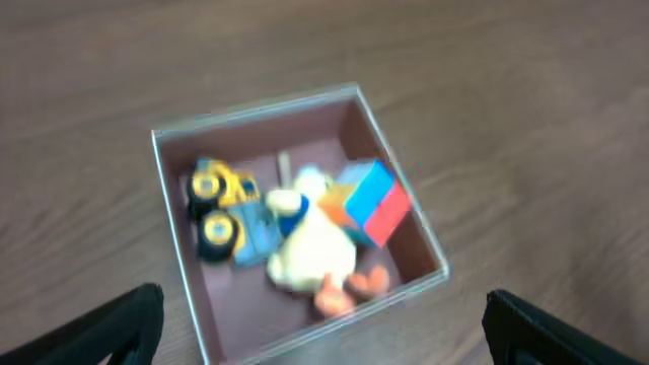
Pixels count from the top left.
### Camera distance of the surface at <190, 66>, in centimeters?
40.5 cm

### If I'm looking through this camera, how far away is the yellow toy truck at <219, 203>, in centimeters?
28.5 cm

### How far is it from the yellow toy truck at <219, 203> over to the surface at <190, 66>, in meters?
0.215 m

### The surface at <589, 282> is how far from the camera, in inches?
15.1 in

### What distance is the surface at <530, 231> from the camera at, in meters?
0.398 m

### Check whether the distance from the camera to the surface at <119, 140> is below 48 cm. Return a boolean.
True

